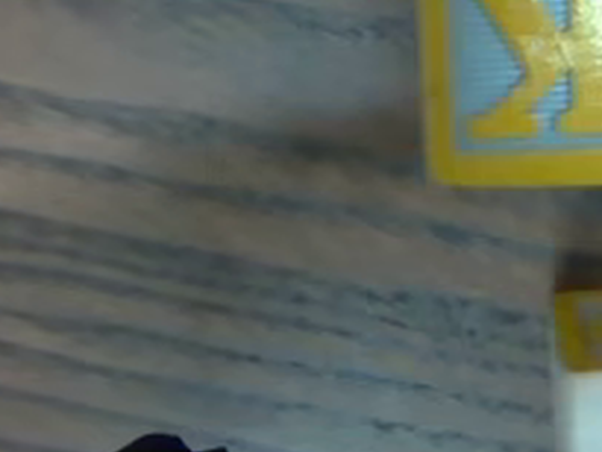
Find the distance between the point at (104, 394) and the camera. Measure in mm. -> 155mm.
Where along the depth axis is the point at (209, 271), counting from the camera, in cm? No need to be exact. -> 15cm.
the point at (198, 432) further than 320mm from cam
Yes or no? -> No.
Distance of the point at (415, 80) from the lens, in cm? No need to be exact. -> 13cm.
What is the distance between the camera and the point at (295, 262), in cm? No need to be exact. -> 14cm.
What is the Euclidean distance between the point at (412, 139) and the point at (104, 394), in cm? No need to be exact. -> 6cm.
